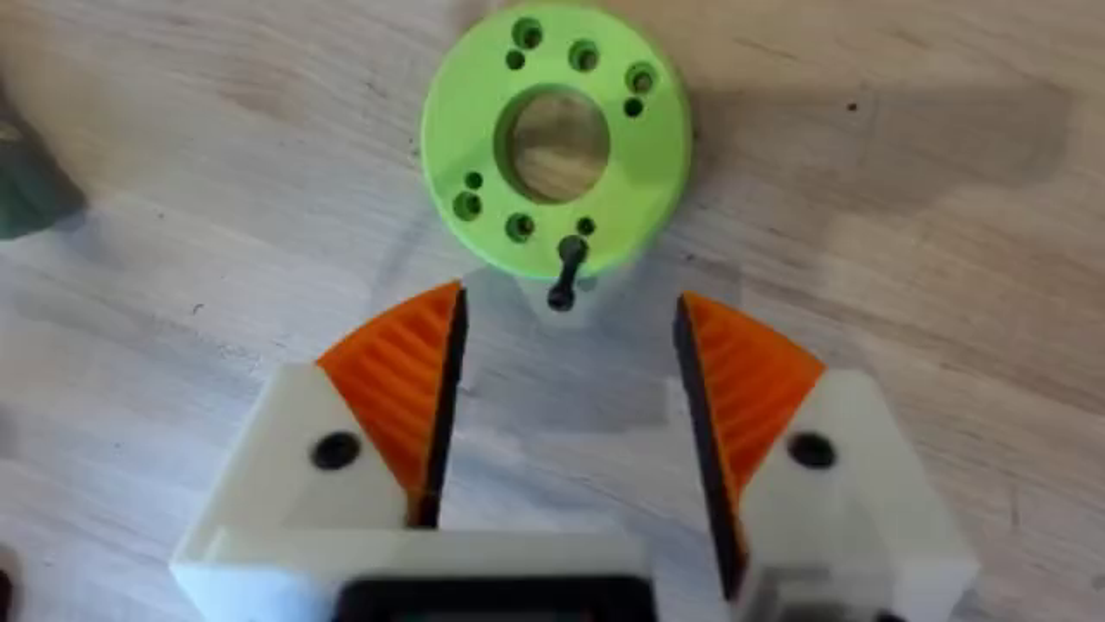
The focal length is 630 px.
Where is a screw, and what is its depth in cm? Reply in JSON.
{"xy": [565, 273], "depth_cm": 20.2}
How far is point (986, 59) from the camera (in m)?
0.198
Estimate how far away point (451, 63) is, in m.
0.204
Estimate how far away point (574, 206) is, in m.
0.206
